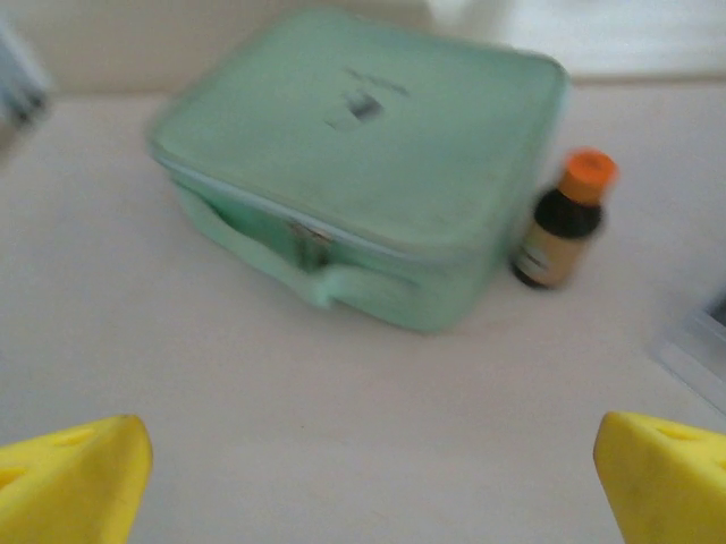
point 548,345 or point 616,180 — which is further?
point 616,180

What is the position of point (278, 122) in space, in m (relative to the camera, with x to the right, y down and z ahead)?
(-0.059, -0.103, 0.309)

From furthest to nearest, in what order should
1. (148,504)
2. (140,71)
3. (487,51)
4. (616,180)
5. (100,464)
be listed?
1. (140,71)
2. (616,180)
3. (487,51)
4. (148,504)
5. (100,464)

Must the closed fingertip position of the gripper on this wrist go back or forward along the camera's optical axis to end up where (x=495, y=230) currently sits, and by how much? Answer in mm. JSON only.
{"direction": "forward", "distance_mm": 154}

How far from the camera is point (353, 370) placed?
0.951 ft

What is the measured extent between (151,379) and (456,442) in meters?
0.200

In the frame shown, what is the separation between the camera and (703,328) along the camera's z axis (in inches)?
11.39

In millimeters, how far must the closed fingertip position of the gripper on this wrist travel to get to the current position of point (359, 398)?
191

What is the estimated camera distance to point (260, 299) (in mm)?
326

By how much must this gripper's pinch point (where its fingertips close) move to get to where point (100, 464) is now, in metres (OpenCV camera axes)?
(-0.049, 0.000, -0.014)

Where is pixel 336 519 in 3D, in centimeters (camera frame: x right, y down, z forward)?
(-1.5, 13.4, 24.0)

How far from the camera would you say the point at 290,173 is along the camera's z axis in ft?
0.908

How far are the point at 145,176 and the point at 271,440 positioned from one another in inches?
11.14

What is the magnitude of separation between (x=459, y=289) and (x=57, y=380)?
27.2 centimetres

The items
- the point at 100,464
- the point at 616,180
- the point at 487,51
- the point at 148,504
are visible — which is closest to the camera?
the point at 100,464

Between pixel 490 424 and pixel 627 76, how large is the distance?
0.409m

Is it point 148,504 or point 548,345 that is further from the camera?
point 548,345

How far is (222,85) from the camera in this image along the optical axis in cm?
33.9

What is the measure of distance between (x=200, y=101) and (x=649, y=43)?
1.413ft

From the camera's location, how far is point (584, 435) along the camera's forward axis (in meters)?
0.259

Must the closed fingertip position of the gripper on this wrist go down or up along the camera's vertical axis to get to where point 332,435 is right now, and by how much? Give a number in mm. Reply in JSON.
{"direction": "down", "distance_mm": 64}

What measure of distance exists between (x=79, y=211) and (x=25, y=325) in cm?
11.6

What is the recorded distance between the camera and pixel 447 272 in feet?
0.821

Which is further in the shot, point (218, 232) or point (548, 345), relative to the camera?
point (218, 232)

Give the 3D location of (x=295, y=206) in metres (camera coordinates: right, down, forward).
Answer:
(-0.039, -0.037, 0.259)

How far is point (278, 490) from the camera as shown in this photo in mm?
250

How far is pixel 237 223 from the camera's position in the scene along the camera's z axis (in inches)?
11.79
